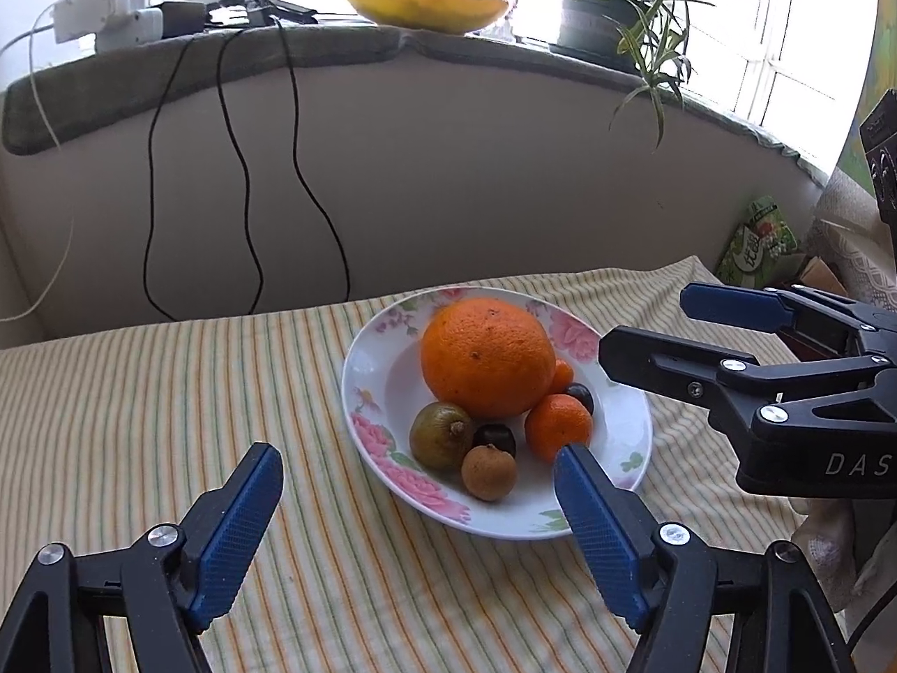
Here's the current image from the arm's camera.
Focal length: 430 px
1. If the camera photo were rotated 180 degrees, which side of the green packet at pixel (762,239) would the orange fruit at pixel (487,356) appear on: right or left?
Right
2. Reading the picture like a line of English text, which of the green packet at pixel (762,239) or the small brown fruit at pixel (487,466) would you reach last?
The green packet
3. Moving your eyes upward from the bottom of the picture, which do you hit first: the small brown fruit at pixel (487,466) or the green packet at pixel (762,239)?
The small brown fruit
